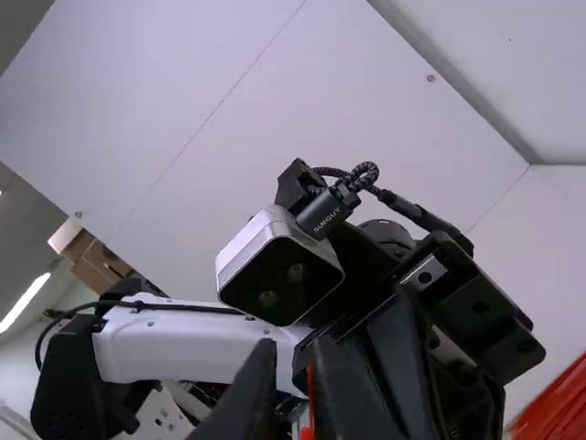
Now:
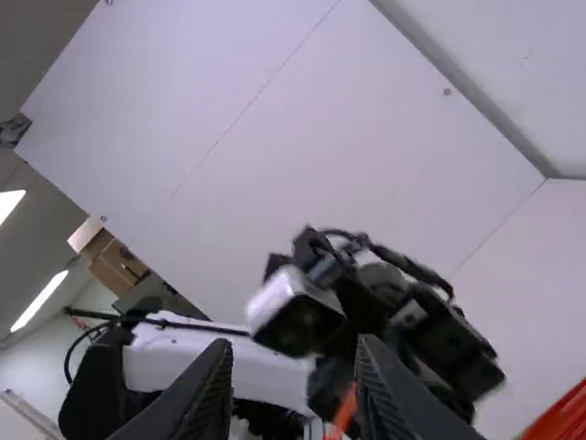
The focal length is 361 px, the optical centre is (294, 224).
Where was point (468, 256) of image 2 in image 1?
hidden
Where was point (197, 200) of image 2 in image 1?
[177, 193]
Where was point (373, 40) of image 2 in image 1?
[354, 26]
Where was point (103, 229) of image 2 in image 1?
[83, 229]
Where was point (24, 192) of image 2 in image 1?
[1, 192]
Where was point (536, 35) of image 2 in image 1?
[518, 16]
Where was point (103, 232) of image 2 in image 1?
[84, 232]
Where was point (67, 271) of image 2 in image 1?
[49, 274]
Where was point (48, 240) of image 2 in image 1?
[28, 242]
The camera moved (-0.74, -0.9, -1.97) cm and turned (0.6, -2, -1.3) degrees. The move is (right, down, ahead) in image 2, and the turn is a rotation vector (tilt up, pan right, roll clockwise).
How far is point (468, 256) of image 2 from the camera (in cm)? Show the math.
In image 1: hidden, so can't triangulate
Estimated depth ≈ 81.8 cm
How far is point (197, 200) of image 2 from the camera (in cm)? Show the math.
In image 1: (177, 193)
Lens distortion: small
With the camera's turn undone = (177, 193) rotated by (-0.6, 2, 1.3) degrees = (192, 195)
Shift in x = 192 - 197 = -5 px, too small to triangulate
Estimated depth ≈ 81.8 cm
